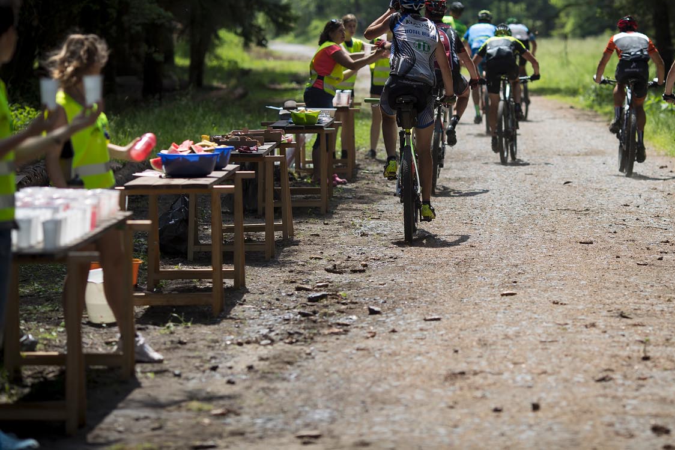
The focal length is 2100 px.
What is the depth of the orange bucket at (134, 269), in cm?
1469.5
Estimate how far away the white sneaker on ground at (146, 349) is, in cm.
1211.7
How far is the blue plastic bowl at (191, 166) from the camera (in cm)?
1401.6
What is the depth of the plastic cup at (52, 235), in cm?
957.0
